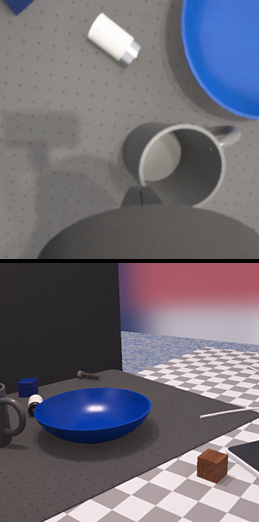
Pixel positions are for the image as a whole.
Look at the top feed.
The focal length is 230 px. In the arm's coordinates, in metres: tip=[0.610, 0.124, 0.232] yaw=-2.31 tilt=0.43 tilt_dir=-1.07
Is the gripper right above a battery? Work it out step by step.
Battery: at (114, 40)
Going straight down, the gripper lands at: (111, 153)
Offset right in the image ≈ 0.002 m
Offset up in the image ≈ 0.114 m
Image right, in the arm's axes = (cos(yaw), sin(yaw)) = (cos(-2.31), sin(-2.31)) = (-0.674, -0.739)
Image up, in the arm's axes = (-sin(yaw), cos(yaw)) = (0.739, -0.674)
Move = offset right · image right + offset up · image up = 0.002 · (-0.674, -0.739) + 0.114 · (0.739, -0.674) = (0.083, -0.078) m
Goal = tip + move = (0.610, 0.124) + (0.083, -0.078) = (0.693, 0.046) m
Length of the move = √(0.083² + (-0.078)²) = 0.114 m
Lined up (within 0.02 m)? 0.114 ≥ 0.02, so no
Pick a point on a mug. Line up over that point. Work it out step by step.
Mug: at (178, 160)
Going straight down, the gripper lands at: (111, 153)
Offset right in the image ≈ 0.077 m
Offset up in the image ≈ -0.009 m
Image right, in the arm's axes = (cos(yaw), sin(yaw)) = (cos(-2.31), sin(-2.31)) = (-0.674, -0.739)
Image up, in the arm's axes = (-sin(yaw), cos(yaw)) = (0.739, -0.674)
Move = offset right · image right + offset up · image up = 0.077 · (-0.674, -0.739) + (-0.009) · (0.739, -0.674) = (-0.059, -0.051) m
Goal = tip + move = (0.610, 0.124) + (-0.059, -0.051) = (0.551, 0.073) m
Length of the move = √((-0.059)² + (-0.051)²) = 0.078 m
Lined up before the move (within 0.02 m)? 0.078 ≥ 0.02, so no
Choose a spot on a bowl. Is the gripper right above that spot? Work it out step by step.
Bowl: at (249, 54)
Going straight down, the gripper lands at: (111, 153)
Offset right in the image ≈ 0.157 m
Offset up in the image ≈ 0.108 m
Image right, in the arm's axes = (cos(yaw), sin(yaw)) = (cos(-2.31), sin(-2.31)) = (-0.674, -0.739)
Image up, in the arm's axes = (-sin(yaw), cos(yaw)) = (0.739, -0.674)
Move = offset right · image right + offset up · image up = 0.157 · (-0.674, -0.739) + 0.108 · (0.739, -0.674) = (-0.026, -0.189) m
Goal = tip + move = (0.610, 0.124) + (-0.026, -0.189) = (0.584, -0.065) m
Length of the move = √((-0.026)² + (-0.189)²) = 0.191 m
Lined up (within 0.02 m)? 0.191 ≥ 0.02, so no
